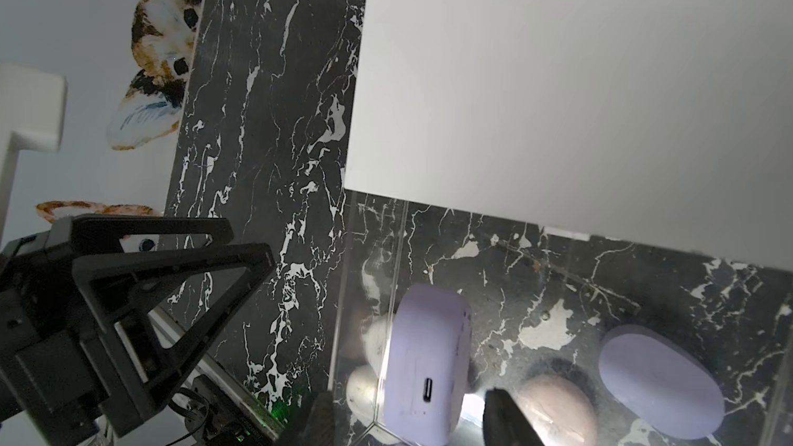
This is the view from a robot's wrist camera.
1. Is the flat lilac case near (x=660, y=381) narrow enough for the robot's fingers, which open to 2.5 centimetres?
[A] Yes
[B] No
[B]
2. If the upright lilac case near (x=425, y=366) were picked up and set down at the flat lilac case near (x=660, y=381), which way would it have moved across the image: left or right?
[A] right
[B] left
[A]
